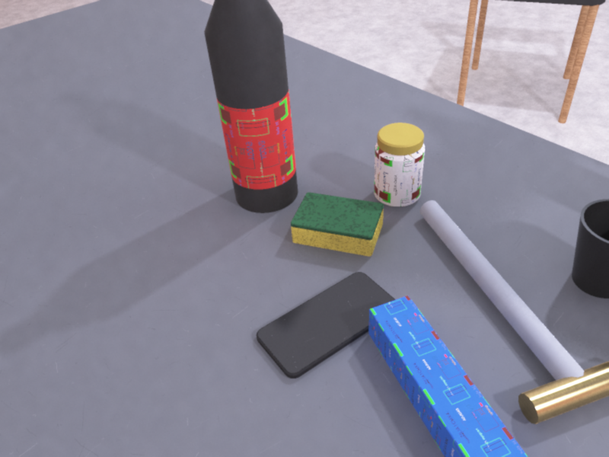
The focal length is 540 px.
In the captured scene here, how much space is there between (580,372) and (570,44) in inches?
98.17

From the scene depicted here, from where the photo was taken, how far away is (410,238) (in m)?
0.663

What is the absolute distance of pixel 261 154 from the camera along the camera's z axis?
660mm

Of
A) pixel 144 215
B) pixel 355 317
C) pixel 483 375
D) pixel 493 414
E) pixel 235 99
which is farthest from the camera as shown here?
pixel 144 215

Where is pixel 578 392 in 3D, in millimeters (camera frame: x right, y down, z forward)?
(238, 142, 465)

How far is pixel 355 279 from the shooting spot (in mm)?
605

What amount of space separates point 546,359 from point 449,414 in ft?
0.412

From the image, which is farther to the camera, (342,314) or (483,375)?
(342,314)

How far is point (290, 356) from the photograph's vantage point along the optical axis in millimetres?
533

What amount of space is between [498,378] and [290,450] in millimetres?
206

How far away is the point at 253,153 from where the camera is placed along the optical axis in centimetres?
65.8

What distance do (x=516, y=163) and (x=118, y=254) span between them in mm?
559

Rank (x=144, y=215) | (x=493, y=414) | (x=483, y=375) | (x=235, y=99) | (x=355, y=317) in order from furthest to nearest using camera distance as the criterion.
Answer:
1. (x=144, y=215)
2. (x=235, y=99)
3. (x=355, y=317)
4. (x=483, y=375)
5. (x=493, y=414)

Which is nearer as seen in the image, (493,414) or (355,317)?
(493,414)

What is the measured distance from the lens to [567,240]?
25.29 inches

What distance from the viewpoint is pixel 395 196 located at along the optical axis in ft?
2.269

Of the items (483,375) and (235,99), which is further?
(235,99)

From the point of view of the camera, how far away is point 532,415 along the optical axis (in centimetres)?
46.5

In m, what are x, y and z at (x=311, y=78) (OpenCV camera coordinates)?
(0.014, -0.283, 1.015)

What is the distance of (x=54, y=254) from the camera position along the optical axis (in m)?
0.684

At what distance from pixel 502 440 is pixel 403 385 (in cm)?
10.3

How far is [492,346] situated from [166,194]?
1.571ft

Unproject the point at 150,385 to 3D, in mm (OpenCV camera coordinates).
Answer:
(-152, 155, 528)
